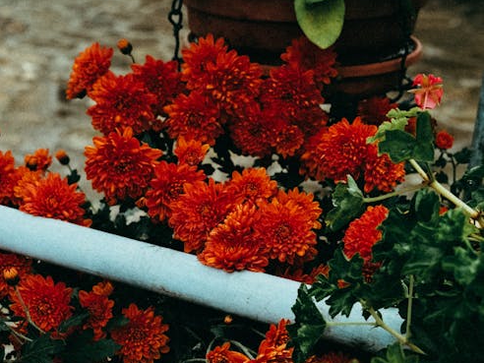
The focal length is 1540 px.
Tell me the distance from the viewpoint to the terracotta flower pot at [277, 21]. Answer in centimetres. 151.2 centimetres
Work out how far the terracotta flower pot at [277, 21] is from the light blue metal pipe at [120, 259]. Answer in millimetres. 334 millimetres
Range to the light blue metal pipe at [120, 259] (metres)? 1.341 metres
